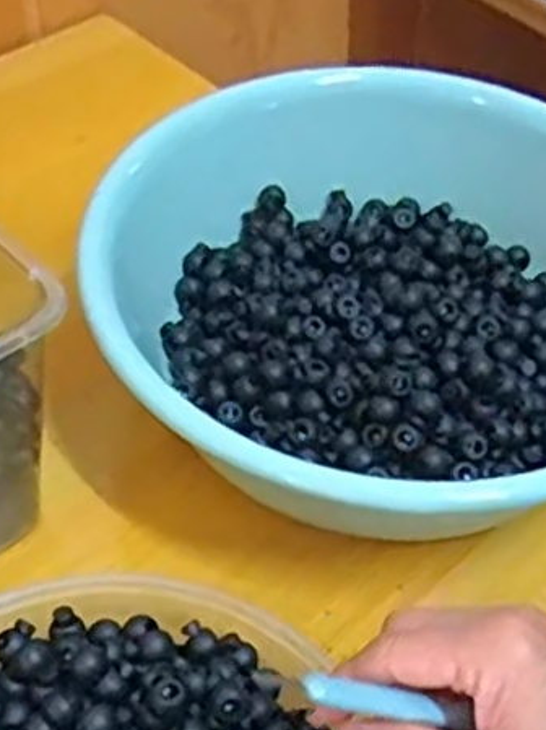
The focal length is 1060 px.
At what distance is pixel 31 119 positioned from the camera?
2.433 feet

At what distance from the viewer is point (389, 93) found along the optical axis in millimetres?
599

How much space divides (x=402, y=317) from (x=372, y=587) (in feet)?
0.46

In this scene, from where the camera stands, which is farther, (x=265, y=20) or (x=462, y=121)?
(x=265, y=20)

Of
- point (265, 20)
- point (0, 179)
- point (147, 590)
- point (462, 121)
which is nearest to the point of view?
point (147, 590)

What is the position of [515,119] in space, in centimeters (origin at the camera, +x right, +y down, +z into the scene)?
(13.3, -13.2, 59.0)

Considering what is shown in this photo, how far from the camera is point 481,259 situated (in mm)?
597

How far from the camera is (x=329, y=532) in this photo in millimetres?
499

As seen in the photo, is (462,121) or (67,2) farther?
(67,2)

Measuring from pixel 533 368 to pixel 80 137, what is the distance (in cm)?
36.8

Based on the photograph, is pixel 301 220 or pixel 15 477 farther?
pixel 301 220

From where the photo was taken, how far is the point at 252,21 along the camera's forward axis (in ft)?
3.06

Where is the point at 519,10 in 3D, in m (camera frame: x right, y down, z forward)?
(0.194, -0.276, 0.861)

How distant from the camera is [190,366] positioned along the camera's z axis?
548 mm

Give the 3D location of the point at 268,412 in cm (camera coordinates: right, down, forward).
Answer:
(-0.2, 2.4, 52.5)

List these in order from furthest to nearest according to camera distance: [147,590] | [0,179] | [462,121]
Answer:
[0,179], [462,121], [147,590]

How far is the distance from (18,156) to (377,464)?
383mm

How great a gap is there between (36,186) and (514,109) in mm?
338

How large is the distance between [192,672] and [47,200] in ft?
1.42

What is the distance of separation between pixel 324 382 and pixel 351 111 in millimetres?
175

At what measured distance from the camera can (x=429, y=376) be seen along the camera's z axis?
20.30 inches

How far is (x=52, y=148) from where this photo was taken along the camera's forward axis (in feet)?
2.46

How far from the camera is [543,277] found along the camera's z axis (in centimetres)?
60.3
